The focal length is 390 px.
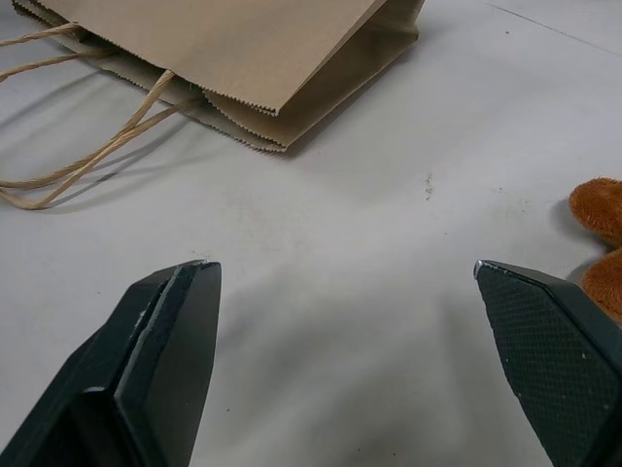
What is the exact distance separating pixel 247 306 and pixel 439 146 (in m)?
0.110

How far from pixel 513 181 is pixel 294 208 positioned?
0.092 metres

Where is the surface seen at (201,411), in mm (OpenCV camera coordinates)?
(-21, 36, 79)

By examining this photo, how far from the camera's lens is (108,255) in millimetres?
138

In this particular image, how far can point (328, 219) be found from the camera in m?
0.148

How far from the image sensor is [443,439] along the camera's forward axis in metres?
0.103

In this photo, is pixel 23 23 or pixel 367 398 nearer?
pixel 367 398

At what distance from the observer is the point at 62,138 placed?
0.174 meters

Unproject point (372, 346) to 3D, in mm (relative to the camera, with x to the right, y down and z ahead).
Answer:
(21, 35, 119)

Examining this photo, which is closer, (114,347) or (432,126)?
(114,347)

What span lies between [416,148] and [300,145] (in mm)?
51

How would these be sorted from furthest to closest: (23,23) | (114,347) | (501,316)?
(23,23) > (501,316) > (114,347)

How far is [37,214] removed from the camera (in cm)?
14.9

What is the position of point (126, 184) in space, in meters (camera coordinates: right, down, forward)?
(-0.074, -0.021, 0.158)

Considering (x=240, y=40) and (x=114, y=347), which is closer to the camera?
(x=114, y=347)

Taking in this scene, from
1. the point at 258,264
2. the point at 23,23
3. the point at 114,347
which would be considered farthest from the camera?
the point at 23,23

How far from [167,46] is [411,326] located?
15.7cm

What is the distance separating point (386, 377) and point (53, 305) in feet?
0.362

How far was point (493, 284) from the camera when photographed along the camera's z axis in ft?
0.309

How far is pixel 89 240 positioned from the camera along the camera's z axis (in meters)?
0.142

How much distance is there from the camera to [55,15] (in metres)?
0.211

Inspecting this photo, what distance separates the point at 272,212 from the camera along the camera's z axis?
15.0cm

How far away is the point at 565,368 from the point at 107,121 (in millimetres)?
196
